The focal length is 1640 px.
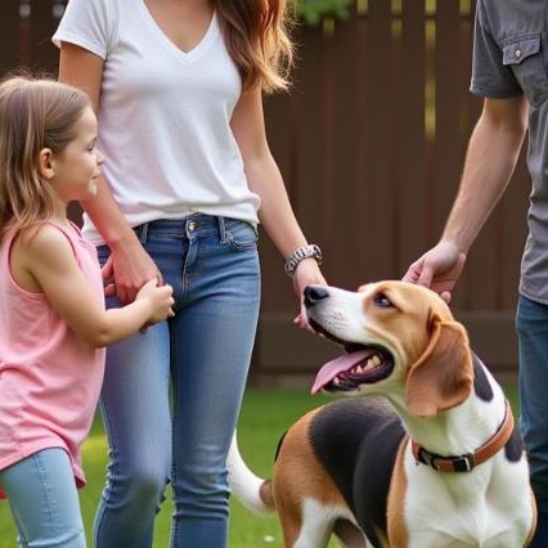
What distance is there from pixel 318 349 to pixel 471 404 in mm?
7174

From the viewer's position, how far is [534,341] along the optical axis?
5333 millimetres

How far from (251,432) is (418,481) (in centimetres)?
528

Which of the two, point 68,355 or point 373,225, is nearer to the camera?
point 68,355

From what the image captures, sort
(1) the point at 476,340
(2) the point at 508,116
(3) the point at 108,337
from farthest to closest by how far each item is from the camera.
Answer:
1. (1) the point at 476,340
2. (2) the point at 508,116
3. (3) the point at 108,337

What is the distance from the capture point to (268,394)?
1176 cm

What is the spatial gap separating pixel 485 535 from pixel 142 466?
1.01 meters

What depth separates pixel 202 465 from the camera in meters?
4.95

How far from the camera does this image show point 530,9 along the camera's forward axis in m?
5.22

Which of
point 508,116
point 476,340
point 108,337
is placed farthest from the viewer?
point 476,340

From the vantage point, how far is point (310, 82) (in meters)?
12.0

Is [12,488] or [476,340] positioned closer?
[12,488]

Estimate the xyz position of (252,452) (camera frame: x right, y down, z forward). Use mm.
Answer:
(-120, 1008, 9309)

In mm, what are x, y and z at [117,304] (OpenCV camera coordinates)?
(-455, 88, 4803)

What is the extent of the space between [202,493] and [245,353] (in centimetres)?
44

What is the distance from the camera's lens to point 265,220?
530 centimetres

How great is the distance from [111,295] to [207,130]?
57cm

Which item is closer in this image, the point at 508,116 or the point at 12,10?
the point at 508,116

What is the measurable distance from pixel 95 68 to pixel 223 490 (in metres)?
1.33

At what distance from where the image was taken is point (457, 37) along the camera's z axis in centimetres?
1201

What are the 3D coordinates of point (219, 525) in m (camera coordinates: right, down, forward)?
(-0.17, 0.77, 5.02)

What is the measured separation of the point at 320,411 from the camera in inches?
211

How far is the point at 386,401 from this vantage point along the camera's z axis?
5.34 meters
